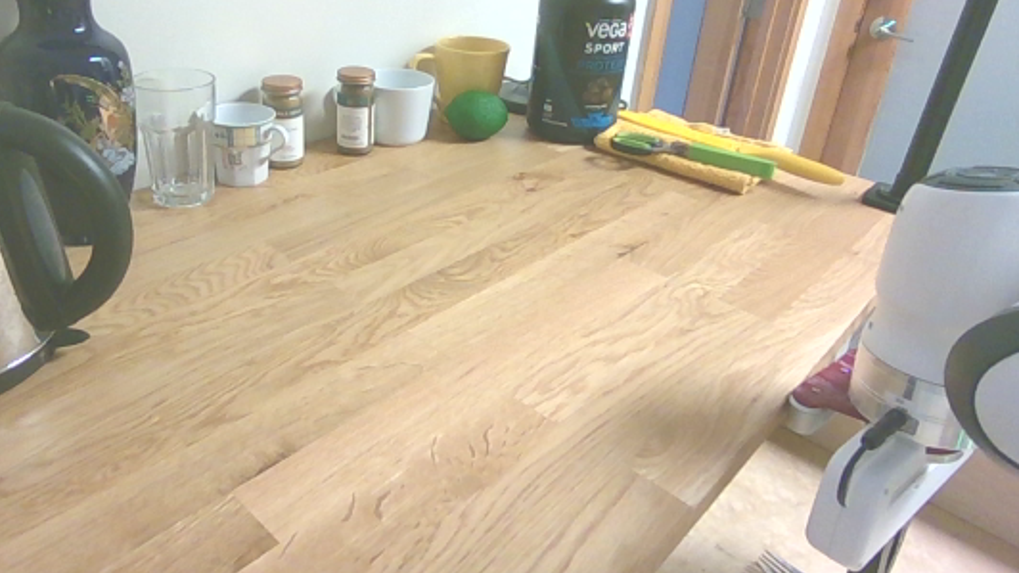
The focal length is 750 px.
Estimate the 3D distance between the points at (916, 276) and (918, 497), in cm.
16.8
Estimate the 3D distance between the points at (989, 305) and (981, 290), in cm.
1.1
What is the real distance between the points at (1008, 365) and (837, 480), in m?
0.150
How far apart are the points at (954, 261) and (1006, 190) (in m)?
0.049
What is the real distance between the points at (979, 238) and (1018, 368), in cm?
10.4
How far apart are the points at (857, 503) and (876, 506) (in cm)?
1.0
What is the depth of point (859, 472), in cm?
46.5
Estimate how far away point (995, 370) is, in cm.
37.2
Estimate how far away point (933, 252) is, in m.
0.456
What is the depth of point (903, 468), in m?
0.473
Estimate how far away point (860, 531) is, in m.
0.469
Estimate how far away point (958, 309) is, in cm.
45.2
